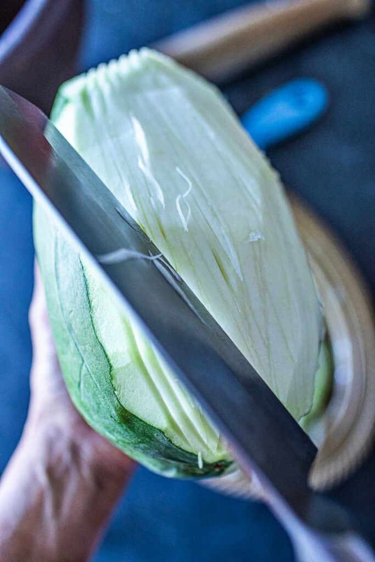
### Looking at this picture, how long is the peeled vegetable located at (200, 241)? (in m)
0.184 meters

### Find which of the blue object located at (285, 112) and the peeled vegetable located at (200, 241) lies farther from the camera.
the blue object

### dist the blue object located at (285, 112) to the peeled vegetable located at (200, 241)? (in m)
0.215 meters

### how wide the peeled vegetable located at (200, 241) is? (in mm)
112 millimeters

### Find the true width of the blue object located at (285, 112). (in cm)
3.2 centimeters

